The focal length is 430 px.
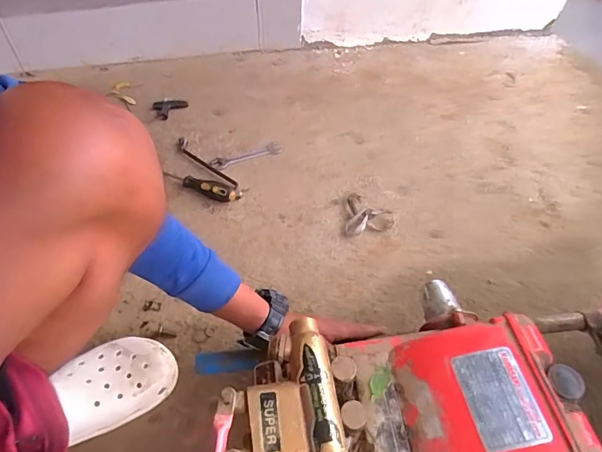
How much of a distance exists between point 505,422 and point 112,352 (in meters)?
0.49

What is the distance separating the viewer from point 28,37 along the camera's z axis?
1.06 metres

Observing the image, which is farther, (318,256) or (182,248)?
(318,256)

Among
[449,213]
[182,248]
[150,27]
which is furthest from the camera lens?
[150,27]

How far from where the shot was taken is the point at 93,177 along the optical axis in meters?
0.24

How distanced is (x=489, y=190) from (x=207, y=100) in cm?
66.7

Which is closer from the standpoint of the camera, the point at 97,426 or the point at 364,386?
the point at 364,386

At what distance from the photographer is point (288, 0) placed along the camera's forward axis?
1104 millimetres

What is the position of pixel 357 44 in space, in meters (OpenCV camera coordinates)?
(0.158, -0.510, 1.218)

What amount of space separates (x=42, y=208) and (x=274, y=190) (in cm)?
62.4

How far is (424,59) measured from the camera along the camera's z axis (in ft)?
4.04

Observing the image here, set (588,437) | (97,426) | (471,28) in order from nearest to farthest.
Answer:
(588,437)
(97,426)
(471,28)

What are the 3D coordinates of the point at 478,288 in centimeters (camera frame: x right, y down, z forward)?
(30.1, 10.5, 73.8)

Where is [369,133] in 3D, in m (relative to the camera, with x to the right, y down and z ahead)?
(0.155, -0.210, 0.986)

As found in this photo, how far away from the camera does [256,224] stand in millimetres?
801

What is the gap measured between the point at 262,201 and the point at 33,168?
60.7cm

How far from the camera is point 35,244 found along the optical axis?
25.2cm

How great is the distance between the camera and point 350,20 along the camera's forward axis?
1.19 m

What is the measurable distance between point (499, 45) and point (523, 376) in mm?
1232

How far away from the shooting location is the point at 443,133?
1.01 m

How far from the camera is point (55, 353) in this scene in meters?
0.34

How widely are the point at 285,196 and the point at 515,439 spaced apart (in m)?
0.58

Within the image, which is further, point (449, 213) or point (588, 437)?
point (449, 213)
